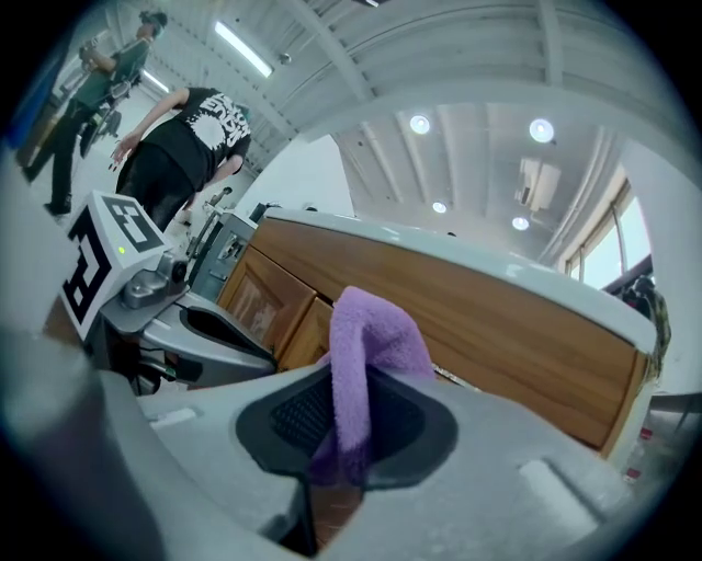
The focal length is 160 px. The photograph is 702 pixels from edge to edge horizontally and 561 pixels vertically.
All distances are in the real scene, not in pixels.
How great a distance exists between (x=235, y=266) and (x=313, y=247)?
10.11 inches

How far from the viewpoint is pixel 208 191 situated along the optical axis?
351.3cm

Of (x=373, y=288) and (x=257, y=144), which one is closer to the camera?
(x=373, y=288)

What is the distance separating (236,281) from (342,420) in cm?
34.4

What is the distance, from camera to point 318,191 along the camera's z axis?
3610 millimetres

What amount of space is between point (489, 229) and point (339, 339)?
755.7 centimetres

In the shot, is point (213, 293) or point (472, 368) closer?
point (472, 368)

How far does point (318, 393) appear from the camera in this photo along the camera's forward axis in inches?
2.92

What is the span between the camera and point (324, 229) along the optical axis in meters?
0.205

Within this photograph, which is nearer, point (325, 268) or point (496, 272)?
point (496, 272)

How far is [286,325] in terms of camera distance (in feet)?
0.567

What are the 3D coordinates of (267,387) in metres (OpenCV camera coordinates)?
(-0.038, 0.047, 0.061)

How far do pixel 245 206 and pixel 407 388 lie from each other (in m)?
3.127

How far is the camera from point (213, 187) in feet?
11.714

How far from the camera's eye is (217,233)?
124.7 cm

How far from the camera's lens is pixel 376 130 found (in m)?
4.568

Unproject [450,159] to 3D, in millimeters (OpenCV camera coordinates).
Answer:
(3188, -4042, 4277)

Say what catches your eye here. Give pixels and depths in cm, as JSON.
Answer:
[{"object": "cloth", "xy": [368, 352], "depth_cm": 8.8}]
